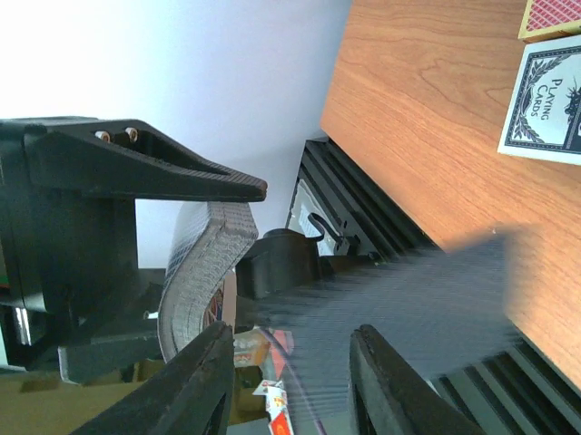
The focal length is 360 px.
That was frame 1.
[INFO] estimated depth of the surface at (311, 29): 50 centimetres
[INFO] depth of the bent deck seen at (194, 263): 10 centimetres
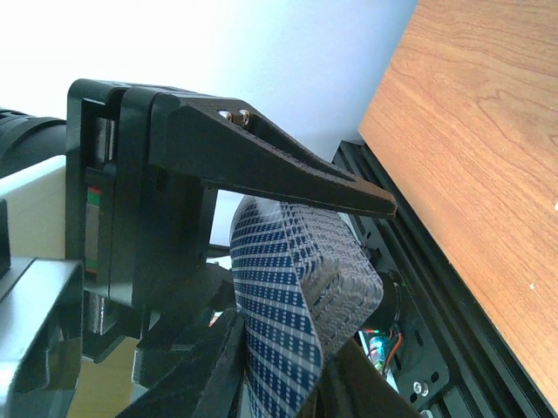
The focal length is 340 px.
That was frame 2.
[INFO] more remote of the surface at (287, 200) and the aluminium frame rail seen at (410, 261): The aluminium frame rail seen at (410, 261)
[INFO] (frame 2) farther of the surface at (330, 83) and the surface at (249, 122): The surface at (330, 83)
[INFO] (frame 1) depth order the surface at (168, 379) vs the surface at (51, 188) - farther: The surface at (51, 188)
